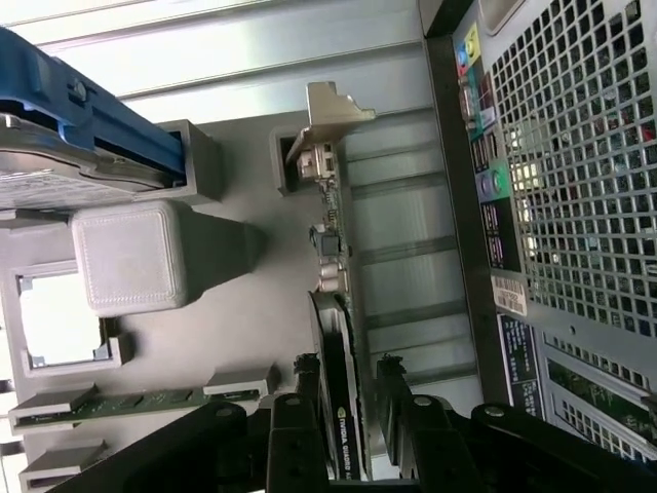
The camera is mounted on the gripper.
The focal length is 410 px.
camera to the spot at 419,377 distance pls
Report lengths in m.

roughly 0.247 m

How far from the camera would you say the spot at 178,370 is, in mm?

roughly 244 mm

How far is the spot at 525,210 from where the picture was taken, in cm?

roughly 17.8 cm

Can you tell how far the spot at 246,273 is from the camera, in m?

roughly 0.236 m

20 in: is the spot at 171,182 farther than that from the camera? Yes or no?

no

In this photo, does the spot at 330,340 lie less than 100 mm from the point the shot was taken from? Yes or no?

no

